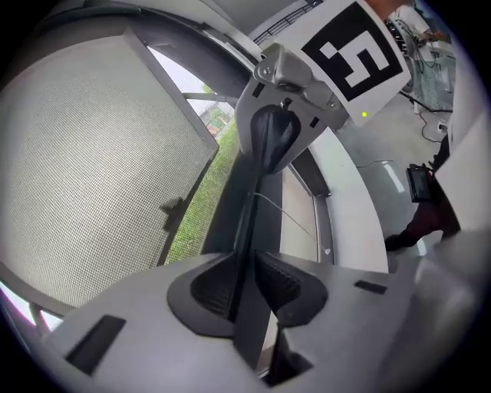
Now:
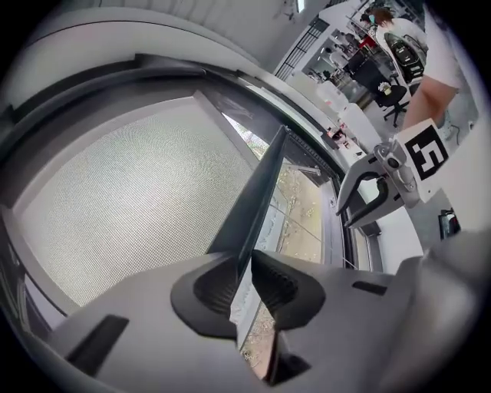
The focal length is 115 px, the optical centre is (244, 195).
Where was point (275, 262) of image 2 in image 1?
on the gripper
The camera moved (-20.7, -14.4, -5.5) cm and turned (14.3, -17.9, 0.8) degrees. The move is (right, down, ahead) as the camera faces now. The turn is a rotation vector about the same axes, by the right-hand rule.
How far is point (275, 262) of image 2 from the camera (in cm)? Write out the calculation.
Match in image 1: it moves with the camera, so can't triangulate
Estimated depth ~ 8.2 cm
